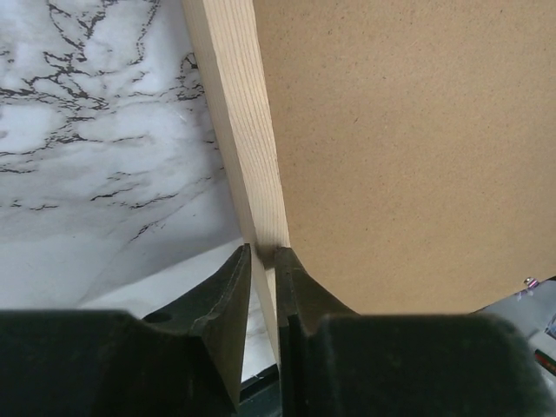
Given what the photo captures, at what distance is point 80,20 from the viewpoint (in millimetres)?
92

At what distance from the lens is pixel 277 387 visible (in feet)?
0.840

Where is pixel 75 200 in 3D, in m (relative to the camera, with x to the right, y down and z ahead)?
(-0.070, -0.004, 0.115)

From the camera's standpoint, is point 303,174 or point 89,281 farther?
point 303,174

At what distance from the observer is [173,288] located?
0.156 m

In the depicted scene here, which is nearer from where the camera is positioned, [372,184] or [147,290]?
[147,290]

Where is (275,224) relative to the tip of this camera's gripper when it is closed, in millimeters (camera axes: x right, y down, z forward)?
(5, -14, -8)

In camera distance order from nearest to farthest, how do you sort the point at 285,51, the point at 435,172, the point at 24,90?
1. the point at 24,90
2. the point at 285,51
3. the point at 435,172

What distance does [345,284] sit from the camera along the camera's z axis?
0.227 meters

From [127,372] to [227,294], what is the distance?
2.35 inches

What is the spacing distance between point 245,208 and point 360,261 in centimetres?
11.4

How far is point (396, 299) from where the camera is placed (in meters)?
0.275

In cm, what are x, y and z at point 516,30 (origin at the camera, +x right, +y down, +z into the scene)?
(13.6, -10.5, 19.4)

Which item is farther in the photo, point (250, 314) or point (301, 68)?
point (250, 314)

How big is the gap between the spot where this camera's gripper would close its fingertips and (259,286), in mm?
30

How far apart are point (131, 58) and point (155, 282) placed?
91 mm

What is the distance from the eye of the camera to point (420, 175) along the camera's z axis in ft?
0.700

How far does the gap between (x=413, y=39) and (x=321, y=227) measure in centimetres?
10.1

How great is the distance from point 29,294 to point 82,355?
11.8cm

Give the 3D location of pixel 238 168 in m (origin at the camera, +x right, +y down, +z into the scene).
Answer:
(-0.015, -0.016, 0.125)

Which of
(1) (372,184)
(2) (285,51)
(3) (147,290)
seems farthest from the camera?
(1) (372,184)

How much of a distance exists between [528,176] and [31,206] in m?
0.352

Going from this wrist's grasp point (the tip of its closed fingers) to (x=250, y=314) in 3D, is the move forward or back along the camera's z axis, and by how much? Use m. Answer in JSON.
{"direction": "forward", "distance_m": 0.046}

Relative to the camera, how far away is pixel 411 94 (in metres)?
0.173

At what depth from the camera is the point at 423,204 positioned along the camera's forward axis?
0.232 metres

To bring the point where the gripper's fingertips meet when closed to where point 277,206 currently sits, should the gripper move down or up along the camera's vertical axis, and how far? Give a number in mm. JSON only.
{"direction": "up", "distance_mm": 21}

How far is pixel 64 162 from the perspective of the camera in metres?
0.107
